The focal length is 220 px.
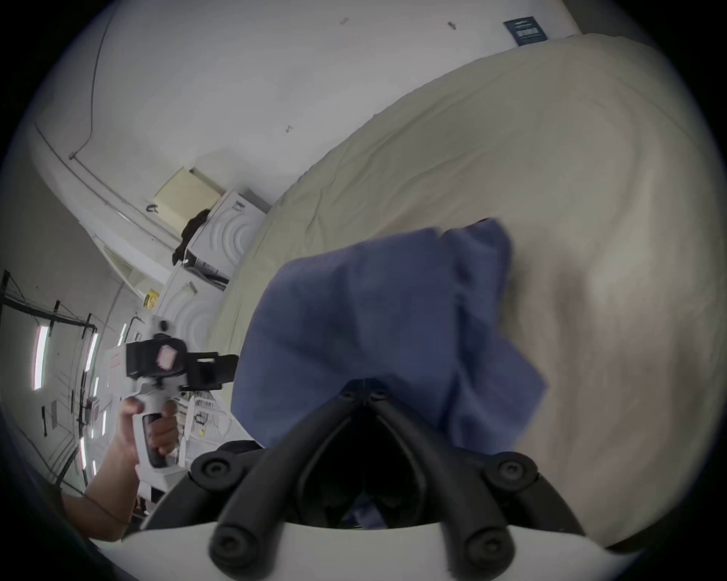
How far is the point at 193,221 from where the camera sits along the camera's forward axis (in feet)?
3.43

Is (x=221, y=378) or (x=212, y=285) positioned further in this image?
(x=212, y=285)

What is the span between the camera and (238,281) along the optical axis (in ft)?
2.52

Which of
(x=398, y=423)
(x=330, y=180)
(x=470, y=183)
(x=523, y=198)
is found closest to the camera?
(x=398, y=423)

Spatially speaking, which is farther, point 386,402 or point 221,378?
point 221,378

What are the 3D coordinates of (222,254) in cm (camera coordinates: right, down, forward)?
(-86.3, -22.2, 112.0)

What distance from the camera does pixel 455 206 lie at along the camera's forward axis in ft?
0.53

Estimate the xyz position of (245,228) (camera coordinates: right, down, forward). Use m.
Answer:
(-0.794, -0.416, 1.262)

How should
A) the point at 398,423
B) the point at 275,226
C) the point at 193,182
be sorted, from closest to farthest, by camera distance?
the point at 398,423
the point at 275,226
the point at 193,182

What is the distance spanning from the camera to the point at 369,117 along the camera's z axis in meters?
0.83

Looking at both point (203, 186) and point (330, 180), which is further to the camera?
point (203, 186)

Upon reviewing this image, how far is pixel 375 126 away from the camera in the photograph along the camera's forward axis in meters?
0.55

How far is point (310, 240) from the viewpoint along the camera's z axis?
355 mm

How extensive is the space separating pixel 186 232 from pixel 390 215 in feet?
4.75

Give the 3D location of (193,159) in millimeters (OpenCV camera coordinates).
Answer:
(-1316, -1015, 1107)

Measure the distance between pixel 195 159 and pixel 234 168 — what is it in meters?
0.40

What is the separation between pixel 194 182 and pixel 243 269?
1.16 meters

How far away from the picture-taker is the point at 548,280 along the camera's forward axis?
91 mm

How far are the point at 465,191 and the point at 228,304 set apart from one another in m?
0.83

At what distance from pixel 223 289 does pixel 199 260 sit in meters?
0.24

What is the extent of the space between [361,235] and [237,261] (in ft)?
4.04

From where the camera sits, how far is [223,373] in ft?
0.65

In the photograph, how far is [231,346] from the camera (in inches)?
17.38
